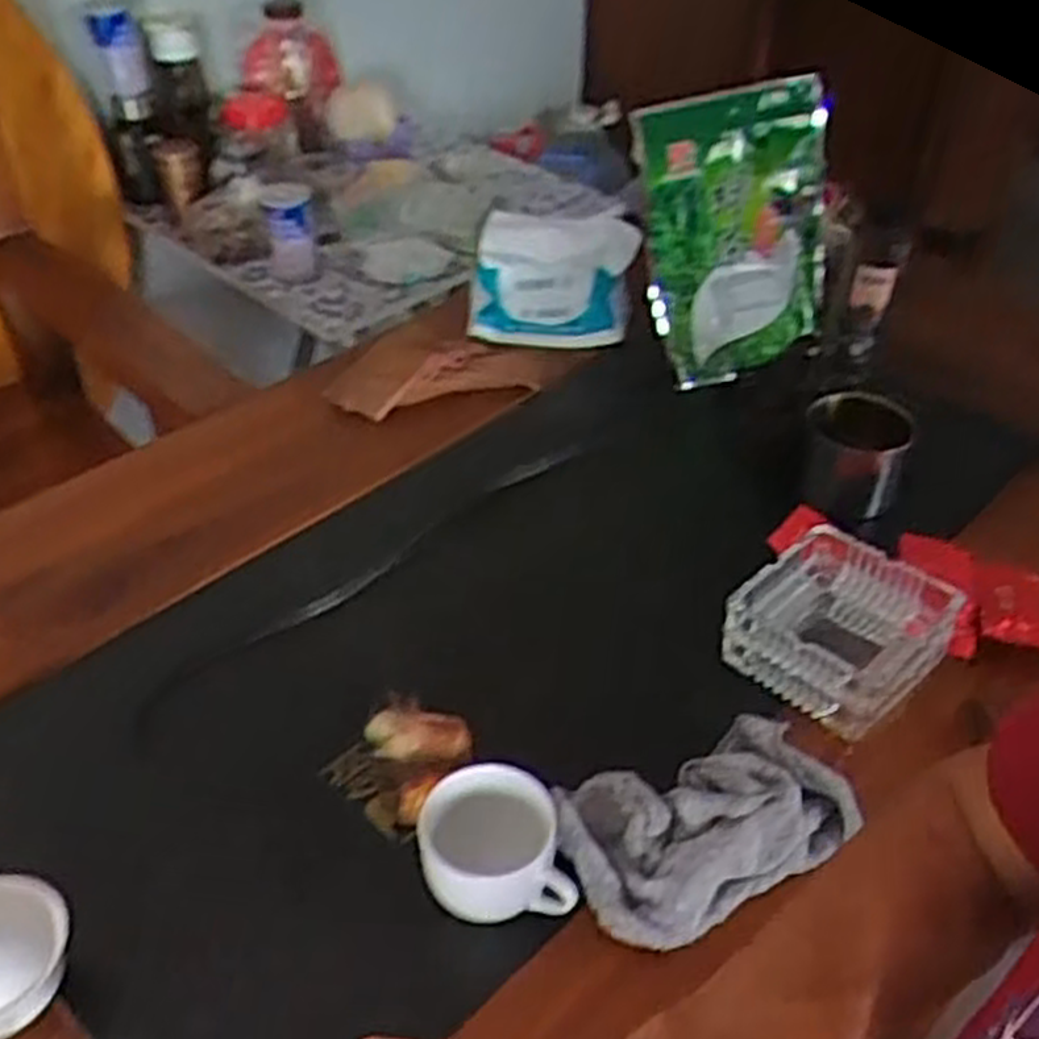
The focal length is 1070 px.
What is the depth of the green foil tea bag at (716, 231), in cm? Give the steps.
Opposite edges: (726, 90), (754, 369)
Physical span ≈ 27.0 cm
Apparent span = √((754 − 726)² + (369 − 90)²) = 280 px
Distance from the camera = focal length × physical span ÷ apparent span = 1070 × 27.0 ÷ 280 = 103.2 cm
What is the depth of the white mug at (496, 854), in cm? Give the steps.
Opposite edges: (425, 884), (577, 885)
Physical span ≈ 8.9 cm
Apparent span = √((577 − 425)² + (885 − 884)²) = 152 px
Distance from the camera = focal length × physical span ÷ apparent span = 1070 × 8.9 ÷ 152 = 62.7 cm
